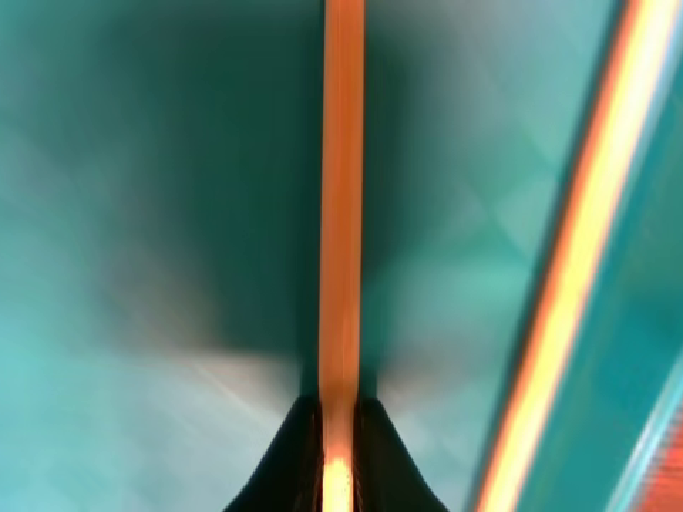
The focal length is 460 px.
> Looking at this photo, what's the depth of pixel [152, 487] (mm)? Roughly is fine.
107 millimeters
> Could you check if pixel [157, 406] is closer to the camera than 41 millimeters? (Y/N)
N
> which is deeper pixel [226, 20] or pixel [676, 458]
pixel [676, 458]
